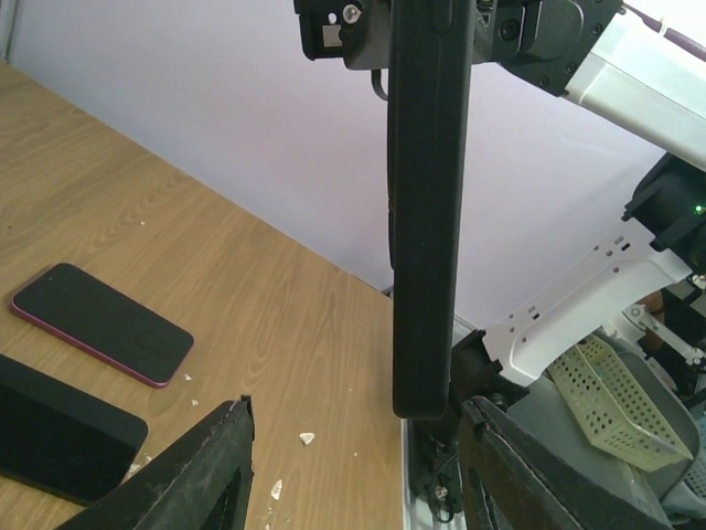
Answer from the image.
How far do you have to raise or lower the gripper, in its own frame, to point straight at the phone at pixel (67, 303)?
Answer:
Down by 119 mm
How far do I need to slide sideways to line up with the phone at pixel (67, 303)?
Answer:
Left by 253 mm
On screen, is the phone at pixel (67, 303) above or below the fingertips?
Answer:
Above
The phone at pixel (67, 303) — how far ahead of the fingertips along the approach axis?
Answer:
260 mm
